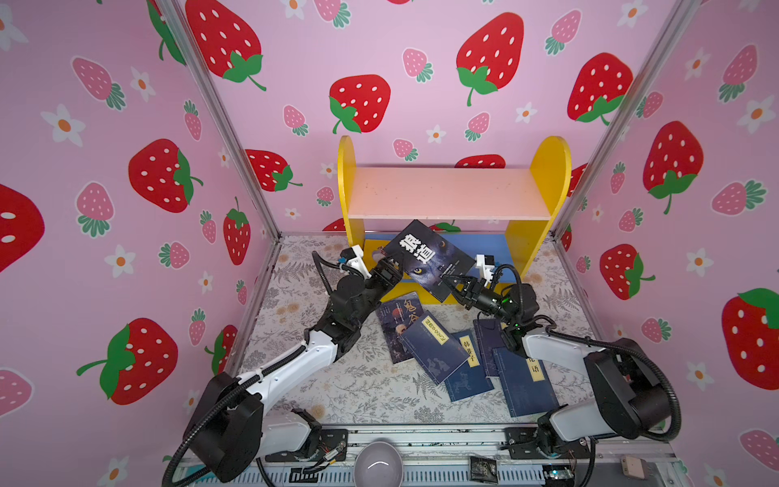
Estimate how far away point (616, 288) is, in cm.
93.8
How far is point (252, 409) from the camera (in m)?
0.412
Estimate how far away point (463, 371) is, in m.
0.862
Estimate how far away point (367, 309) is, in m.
0.661
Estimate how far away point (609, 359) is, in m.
0.469
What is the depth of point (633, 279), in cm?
87.4
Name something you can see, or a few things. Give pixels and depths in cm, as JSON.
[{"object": "dark portrait cover book", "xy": [395, 316], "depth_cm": 97.8}, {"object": "small beige box", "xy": [632, 467], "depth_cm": 70.4}]
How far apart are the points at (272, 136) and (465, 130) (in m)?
0.623
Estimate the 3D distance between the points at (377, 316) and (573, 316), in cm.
66.1
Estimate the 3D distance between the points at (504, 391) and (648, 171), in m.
0.731
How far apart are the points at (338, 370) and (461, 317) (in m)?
0.429
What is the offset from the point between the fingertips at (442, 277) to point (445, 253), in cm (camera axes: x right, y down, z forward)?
1.0, -6.5, 2.7
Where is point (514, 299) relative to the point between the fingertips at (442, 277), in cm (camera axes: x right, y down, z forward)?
13.9, 4.0, -12.9
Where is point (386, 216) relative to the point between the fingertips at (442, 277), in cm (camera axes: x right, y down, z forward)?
-14.4, -15.1, -5.9
